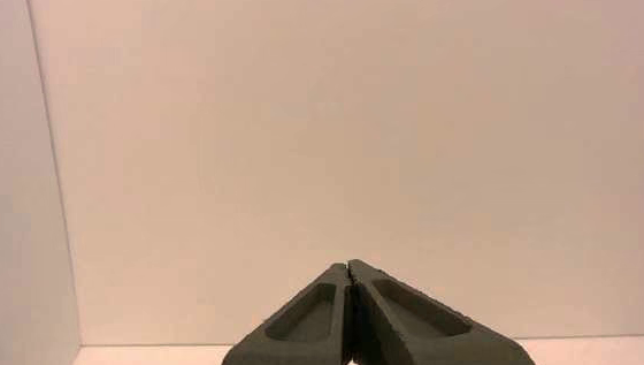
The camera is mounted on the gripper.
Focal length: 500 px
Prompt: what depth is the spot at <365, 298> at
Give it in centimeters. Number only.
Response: 11.2

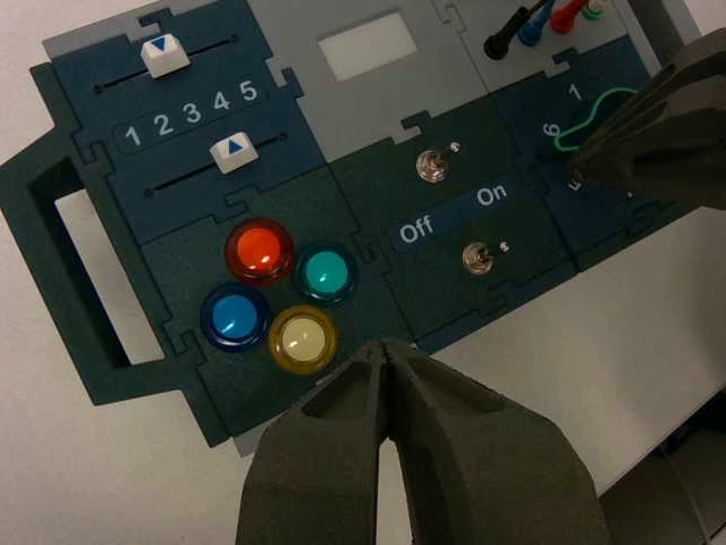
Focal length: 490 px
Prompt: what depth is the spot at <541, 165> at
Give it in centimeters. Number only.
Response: 27.0

